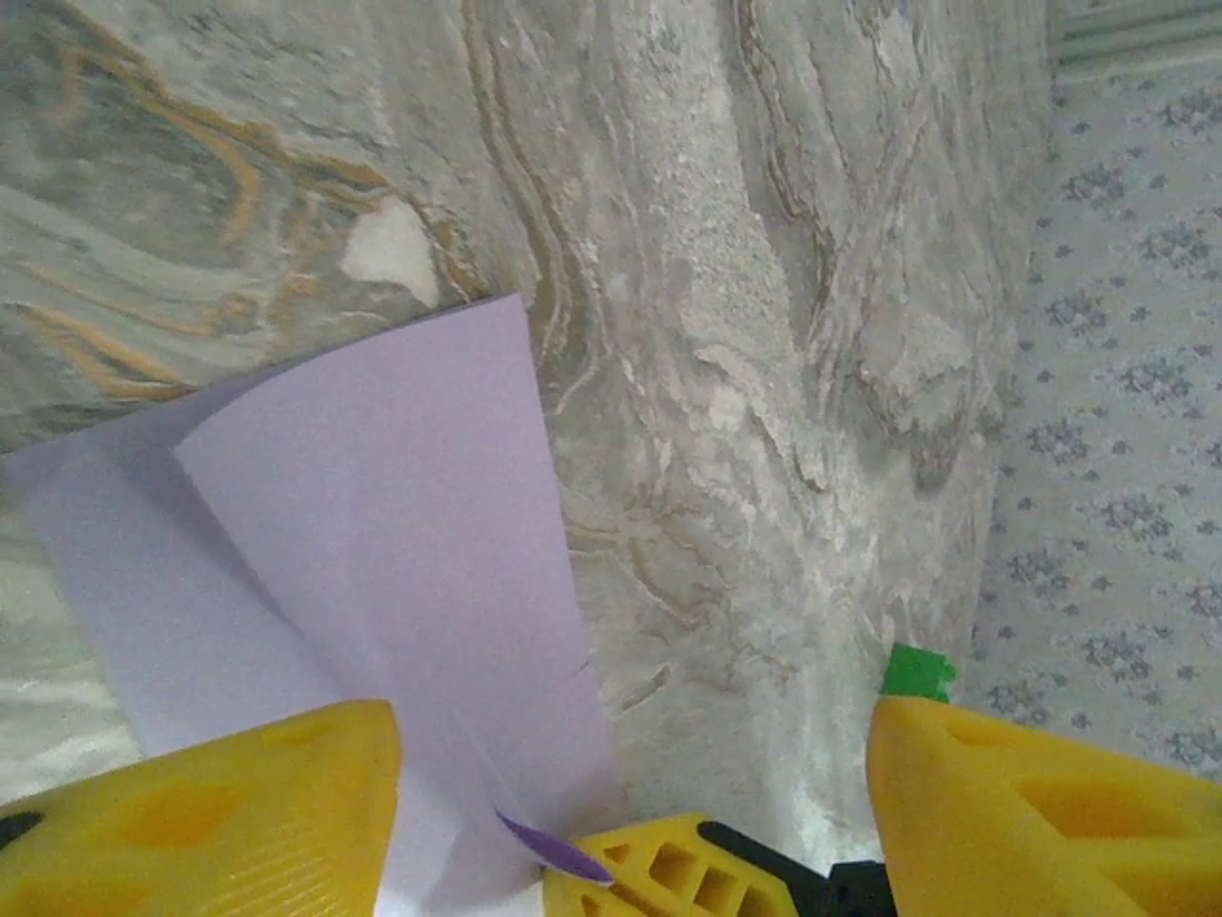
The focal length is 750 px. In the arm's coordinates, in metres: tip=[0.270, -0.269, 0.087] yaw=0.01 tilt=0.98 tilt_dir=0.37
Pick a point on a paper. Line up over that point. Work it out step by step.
Paper: pixel (281, 543)
Spot straight below the gripper: (304, 618)
Error right in the image: about -0.004 m
Error up in the image: about 0.015 m
Image right, in the arm's axes = (cos(yaw), sin(yaw)) = (cos(0.01), sin(0.01)) = (1.000, 0.010)
Image up, in the arm's axes = (-sin(yaw), cos(yaw)) = (-0.010, 1.000)
Move = error right * image right + error up * image up = -0.004 * (1.000, 0.010) + 0.015 * (-0.010, 1.000) = (-0.004, 0.015) m
Goal = tip + move = (0.270, -0.269) + (-0.004, 0.015) = (0.266, -0.254) m
Distance to move = sqrt((-0.004)^2 + 0.015^2) = 0.016 m
Lined up already (within 0.02 m)? 0.016 < 0.02, so yes
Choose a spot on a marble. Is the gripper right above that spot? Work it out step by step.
Marble: pixel (753, 209)
Spot straight below the gripper: (304, 618)
Error right in the image: about 0.161 m
Error up in the image: about 0.093 m
Image right, in the arm's axes = (cos(yaw), sin(yaw)) = (cos(0.01), sin(0.01)) = (1.000, 0.010)
Image up, in the arm's axes = (-sin(yaw), cos(yaw)) = (-0.010, 1.000)
Move = error right * image right + error up * image up = 0.161 * (1.000, 0.010) + 0.093 * (-0.010, 1.000) = (0.160, 0.095) m
Goal = tip + move = (0.270, -0.269) + (0.160, 0.095) = (0.430, -0.174) m
Distance to move = sqrt(0.160^2 + 0.095^2) = 0.186 m
Lined up (within 0.02 m)? 0.186 >= 0.02, so no
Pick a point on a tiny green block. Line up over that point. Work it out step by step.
Tiny green block: pixel (919, 673)
Spot straight below the gripper: (304, 618)
Error right in the image: about 0.345 m
Error up in the image: about -0.132 m
Image right, in the arm's axes = (cos(yaw), sin(yaw)) = (cos(0.01), sin(0.01)) = (1.000, 0.010)
Image up, in the arm's axes = (-sin(yaw), cos(yaw)) = (-0.010, 1.000)
Move = error right * image right + error up * image up = 0.345 * (1.000, 0.010) + (-0.132) * (-0.010, 1.000) = (0.346, -0.129) m
Goal = tip + move = (0.270, -0.269) + (0.346, -0.129) = (0.616, -0.398) m
Distance to move = sqrt(0.346^2 + (-0.129)^2) = 0.369 m
Lined up already (within 0.02 m)? 0.369 >= 0.02, so no
